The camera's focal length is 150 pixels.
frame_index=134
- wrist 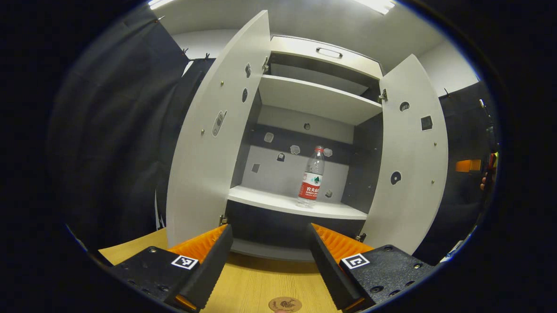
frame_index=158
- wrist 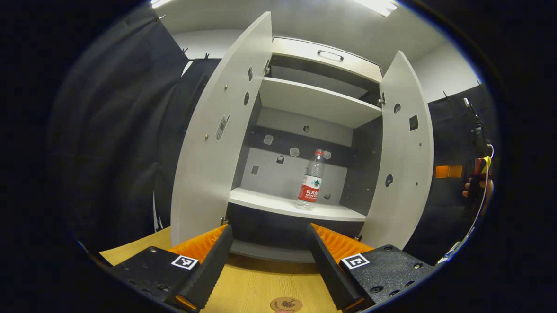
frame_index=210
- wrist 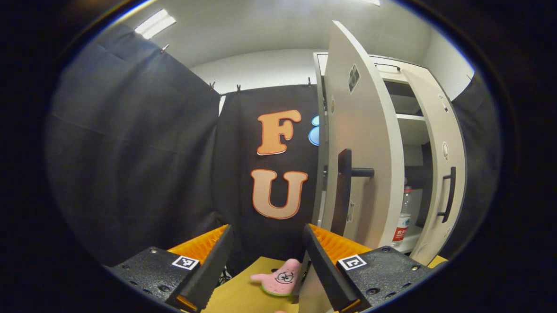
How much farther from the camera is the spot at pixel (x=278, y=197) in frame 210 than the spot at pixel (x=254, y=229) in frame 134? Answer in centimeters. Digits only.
23.1

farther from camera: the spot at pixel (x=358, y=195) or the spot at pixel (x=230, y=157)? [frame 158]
spot at pixel (x=358, y=195)

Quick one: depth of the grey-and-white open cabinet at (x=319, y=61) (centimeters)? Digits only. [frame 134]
47.2

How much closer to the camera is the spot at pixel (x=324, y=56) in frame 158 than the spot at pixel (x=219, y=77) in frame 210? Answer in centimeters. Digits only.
78.9

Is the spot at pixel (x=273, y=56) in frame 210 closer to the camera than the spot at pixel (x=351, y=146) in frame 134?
no

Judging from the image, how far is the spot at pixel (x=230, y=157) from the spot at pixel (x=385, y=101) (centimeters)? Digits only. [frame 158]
57.1

